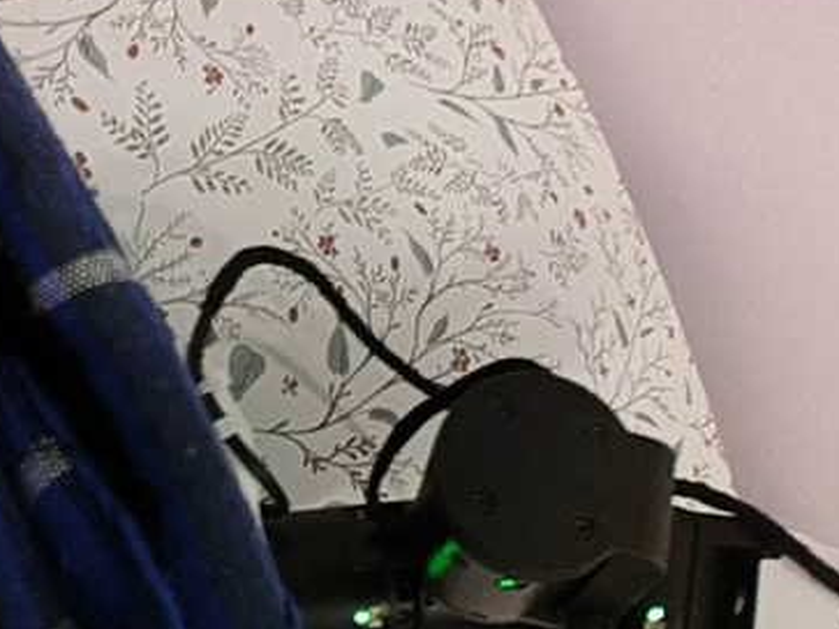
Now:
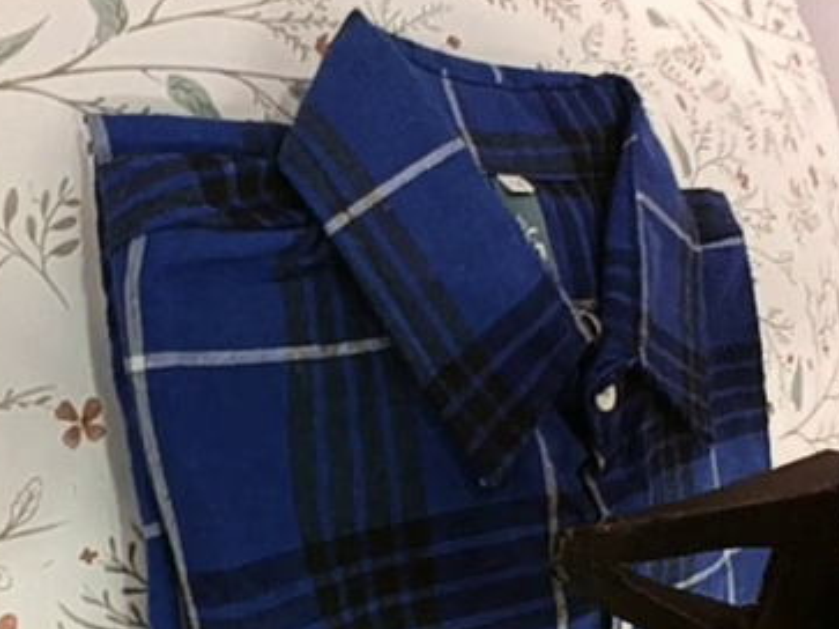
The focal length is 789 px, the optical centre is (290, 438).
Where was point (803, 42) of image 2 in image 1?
[568, 90]
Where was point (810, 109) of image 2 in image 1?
[576, 154]
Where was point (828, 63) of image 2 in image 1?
[601, 96]
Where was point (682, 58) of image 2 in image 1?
[421, 166]
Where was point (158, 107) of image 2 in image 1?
out of view
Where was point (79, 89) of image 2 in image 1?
out of view
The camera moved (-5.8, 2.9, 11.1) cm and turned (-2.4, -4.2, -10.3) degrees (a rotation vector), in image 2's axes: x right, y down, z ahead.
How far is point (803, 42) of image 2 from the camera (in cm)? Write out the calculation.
In image 1: (568, 90)
Lens distortion: too large to triangulate
Depth: about 46.4 cm
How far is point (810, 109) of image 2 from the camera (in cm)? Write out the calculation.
In image 1: (576, 154)
Lens distortion: too large to triangulate
Depth: about 44.7 cm
